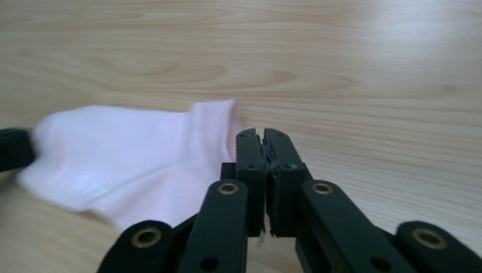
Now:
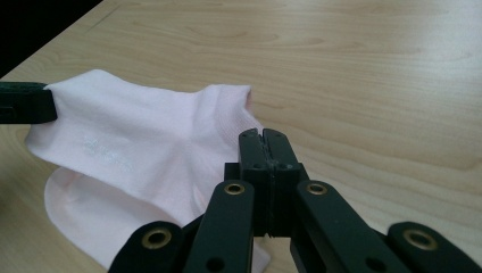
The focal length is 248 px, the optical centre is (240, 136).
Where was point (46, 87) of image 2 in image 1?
moved
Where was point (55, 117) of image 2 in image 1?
moved
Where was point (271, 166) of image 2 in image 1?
on the gripper
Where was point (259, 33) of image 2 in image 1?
[196, 65]
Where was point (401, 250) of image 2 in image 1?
on the gripper
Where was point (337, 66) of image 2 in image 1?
[321, 127]
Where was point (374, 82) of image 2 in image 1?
[387, 159]
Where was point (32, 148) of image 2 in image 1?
moved
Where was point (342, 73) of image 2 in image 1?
[332, 141]
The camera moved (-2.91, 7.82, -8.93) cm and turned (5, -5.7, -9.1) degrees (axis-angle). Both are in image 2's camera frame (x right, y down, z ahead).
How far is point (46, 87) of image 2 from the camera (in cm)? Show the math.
In image 1: it moved, so can't triangulate
Depth by eye ~ 16.7 cm
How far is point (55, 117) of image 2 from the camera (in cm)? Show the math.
In image 1: it moved, so can't triangulate
Depth by eye ~ 16.8 cm
